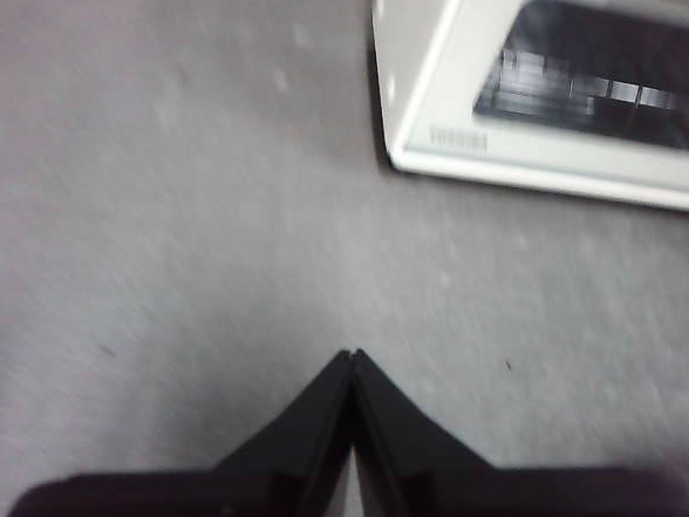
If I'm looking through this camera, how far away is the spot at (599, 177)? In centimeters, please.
Close to 38.6 centimeters.

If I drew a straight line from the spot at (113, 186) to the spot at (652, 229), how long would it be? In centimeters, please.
~40.1 centimeters

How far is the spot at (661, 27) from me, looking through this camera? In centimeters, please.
Maybe 29.7 centimeters.

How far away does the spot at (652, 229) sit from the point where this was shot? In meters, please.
About 0.424 meters.

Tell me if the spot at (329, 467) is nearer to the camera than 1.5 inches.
nope

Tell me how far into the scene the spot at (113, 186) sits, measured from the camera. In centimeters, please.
It's roughly 33.9 centimeters from the lens.

